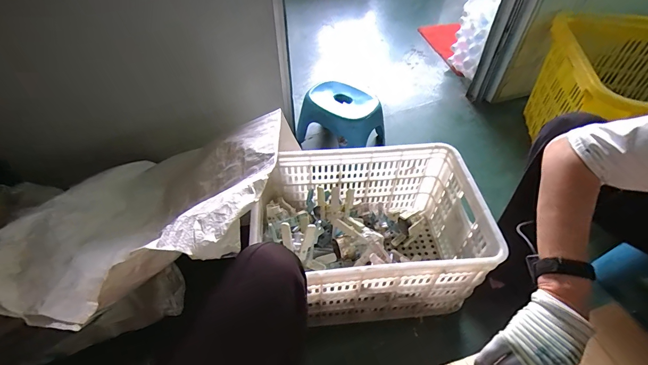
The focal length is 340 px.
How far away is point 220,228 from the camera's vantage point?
0.507m

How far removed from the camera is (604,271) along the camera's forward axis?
943 millimetres

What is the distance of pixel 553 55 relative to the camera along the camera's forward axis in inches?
49.06

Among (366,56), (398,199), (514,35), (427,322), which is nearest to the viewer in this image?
(427,322)

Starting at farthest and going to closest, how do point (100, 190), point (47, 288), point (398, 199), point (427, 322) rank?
point (398, 199) → point (427, 322) → point (100, 190) → point (47, 288)

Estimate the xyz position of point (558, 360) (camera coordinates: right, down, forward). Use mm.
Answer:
(292, 221, 416)

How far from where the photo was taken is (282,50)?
0.926m

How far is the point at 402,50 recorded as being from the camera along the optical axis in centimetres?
180.0

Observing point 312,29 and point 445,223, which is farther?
point 312,29

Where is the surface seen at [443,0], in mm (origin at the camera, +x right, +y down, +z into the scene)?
(802, -1224, 2250)

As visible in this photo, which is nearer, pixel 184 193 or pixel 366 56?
pixel 184 193

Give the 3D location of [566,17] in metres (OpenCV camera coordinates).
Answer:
(0.860, -0.583, 1.187)

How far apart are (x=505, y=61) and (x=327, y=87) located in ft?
2.487

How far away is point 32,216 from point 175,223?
316mm

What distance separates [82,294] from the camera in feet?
1.801

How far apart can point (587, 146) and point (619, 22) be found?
43.89 inches

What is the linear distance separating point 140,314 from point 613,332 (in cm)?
102.7

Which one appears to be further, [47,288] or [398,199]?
[398,199]

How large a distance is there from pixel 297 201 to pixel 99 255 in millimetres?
516

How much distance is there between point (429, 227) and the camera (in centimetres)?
104.1

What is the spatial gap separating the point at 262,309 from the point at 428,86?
4.351ft

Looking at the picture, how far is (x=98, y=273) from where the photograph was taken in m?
0.579

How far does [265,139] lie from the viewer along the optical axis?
29.42 inches
